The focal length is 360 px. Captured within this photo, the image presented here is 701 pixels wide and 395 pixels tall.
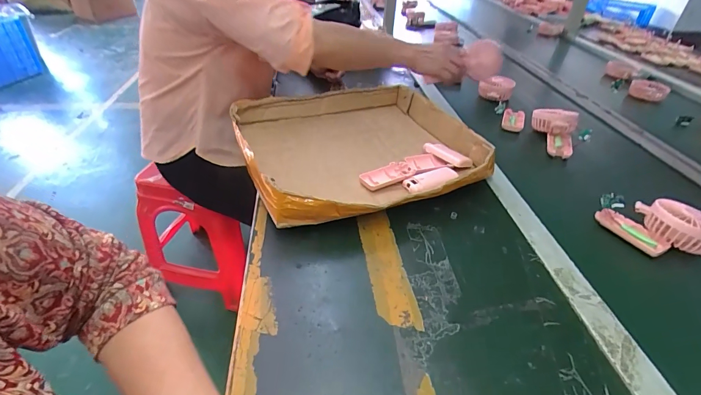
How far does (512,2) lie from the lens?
2.360 m

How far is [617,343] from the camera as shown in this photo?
39.6 centimetres

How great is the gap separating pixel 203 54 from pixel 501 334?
775 mm

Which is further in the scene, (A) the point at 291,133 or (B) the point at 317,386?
(A) the point at 291,133

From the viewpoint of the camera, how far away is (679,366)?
495 mm

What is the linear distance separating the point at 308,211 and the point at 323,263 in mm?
73

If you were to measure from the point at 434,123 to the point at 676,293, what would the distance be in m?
0.503

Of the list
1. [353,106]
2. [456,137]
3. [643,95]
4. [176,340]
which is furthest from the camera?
[643,95]

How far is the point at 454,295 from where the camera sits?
1.450ft

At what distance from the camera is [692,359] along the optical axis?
490 mm

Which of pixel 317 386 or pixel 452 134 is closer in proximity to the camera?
pixel 317 386

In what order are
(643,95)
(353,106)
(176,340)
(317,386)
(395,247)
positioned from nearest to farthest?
1. (176,340)
2. (317,386)
3. (395,247)
4. (353,106)
5. (643,95)

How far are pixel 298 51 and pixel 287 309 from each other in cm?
50.2

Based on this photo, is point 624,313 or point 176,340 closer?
point 176,340

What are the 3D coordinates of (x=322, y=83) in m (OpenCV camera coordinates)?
(-0.084, -0.337, 1.056)

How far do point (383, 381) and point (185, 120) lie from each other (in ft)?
2.550

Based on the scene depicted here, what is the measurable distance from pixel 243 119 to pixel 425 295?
1.696ft

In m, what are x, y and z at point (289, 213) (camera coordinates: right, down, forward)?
(-0.083, 0.021, 0.481)

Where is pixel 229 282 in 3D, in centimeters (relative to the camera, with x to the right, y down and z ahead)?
(-42.1, 29.4, 124.1)

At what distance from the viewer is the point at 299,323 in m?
0.406

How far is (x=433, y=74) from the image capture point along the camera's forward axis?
81.0 centimetres

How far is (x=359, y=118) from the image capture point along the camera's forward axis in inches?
32.99

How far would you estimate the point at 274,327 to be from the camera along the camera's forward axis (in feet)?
1.305
